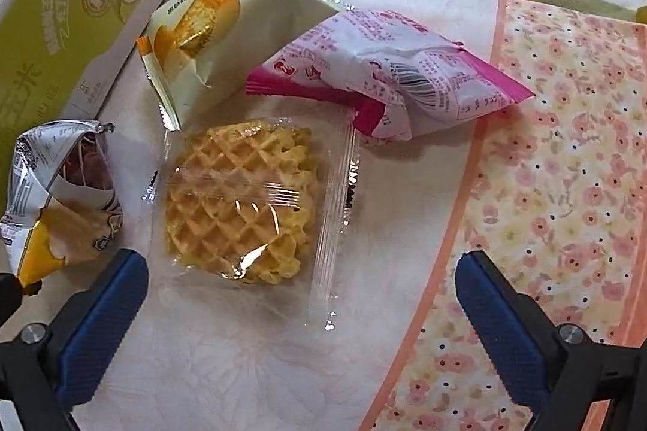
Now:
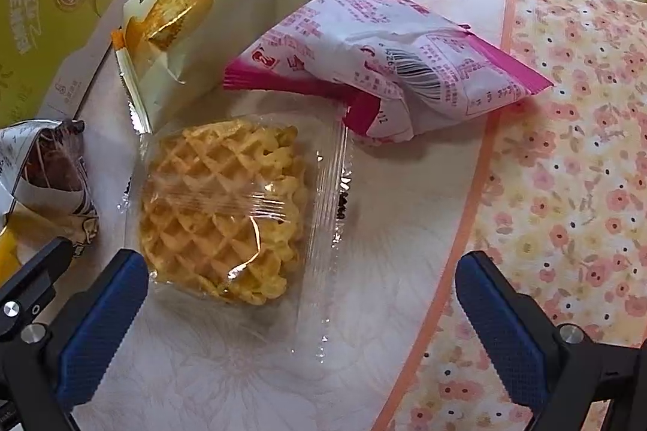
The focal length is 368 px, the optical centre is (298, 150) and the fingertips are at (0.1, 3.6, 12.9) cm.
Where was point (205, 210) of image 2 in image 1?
[228, 198]
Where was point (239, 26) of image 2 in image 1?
[261, 39]
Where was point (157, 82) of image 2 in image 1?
[186, 86]
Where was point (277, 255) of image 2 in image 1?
[293, 239]
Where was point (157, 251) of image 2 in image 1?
[182, 237]
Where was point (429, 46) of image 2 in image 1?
[426, 61]
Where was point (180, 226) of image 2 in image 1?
[205, 214]
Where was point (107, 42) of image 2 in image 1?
[129, 47]
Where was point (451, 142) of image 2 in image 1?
[445, 144]
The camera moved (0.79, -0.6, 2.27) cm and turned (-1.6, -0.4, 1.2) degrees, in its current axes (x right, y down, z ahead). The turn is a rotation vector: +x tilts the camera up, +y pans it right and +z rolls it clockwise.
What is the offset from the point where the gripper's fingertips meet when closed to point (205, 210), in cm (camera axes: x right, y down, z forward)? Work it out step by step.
In image 1: (228, 198)
Lens distortion: too large to triangulate
Depth by eye ≈ 14.9 cm
Right of the camera ≈ -3.9 cm
Down from the camera ≈ 2.5 cm
From the fingertips = (right, down, depth) - fingertips = (-3.9, 2.5, 14.9) - (0.1, 3.6, 12.9) = (-4.0, -1.1, 2.0) cm
Would closing now pinch that exact spot? no
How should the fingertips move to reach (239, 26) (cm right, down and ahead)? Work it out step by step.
In image 1: (261, 39)
Lens distortion: small
Without the rotation = (261, 39) rotated by (1.6, 0.4, -1.2) degrees = (261, 29)
Parallax in x = 261 - 239 = 22 px
Pixels from centre = 261 - 298 = -37 px
Depth = (focal length * move right - pixels from centre * move ahead) / parallax = (368 * 0.79 - (-37) * 2.27) / 22 = (290.72 - (-83.99)) / 22 = 374.71 / 22 = 17.0 cm
Right of the camera ≈ -2.9 cm
Down from the camera ≈ -6.0 cm
From the fingertips = (right, down, depth) - fingertips = (-2.9, -6.0, 17.0) - (0.1, 3.6, 12.9) = (-3.0, -9.6, 4.1) cm
Would closing now pinch that exact spot? no
